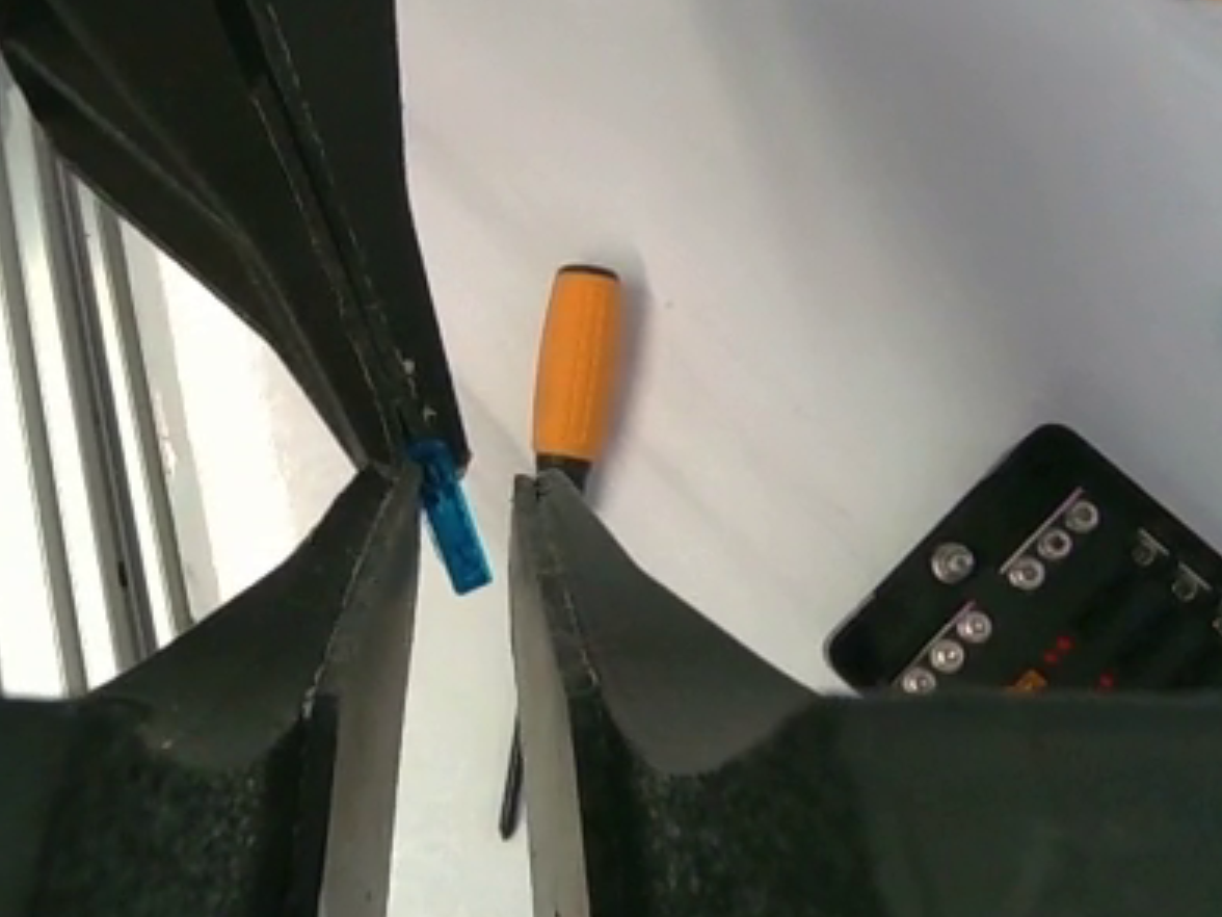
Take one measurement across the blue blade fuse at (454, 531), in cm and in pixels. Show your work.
Real size ≈ 2.0 cm
Opposite edges: (422, 440), (474, 587)
Size in pixels = √((474 - 422)² + (587 - 440)²) = 156 px
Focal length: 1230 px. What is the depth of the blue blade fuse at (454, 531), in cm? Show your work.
Distance from the camera = focal length · real size / size in pixels = 1230 · 2.0 / 156 = 15.8 cm
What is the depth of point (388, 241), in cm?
14.7
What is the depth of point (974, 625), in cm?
30.5
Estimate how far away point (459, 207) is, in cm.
39.0
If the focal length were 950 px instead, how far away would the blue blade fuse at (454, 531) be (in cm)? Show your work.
Distance from the camera = focal length · real size / size in pixels = 950 · 2.0 / 156 = 12.2 cm
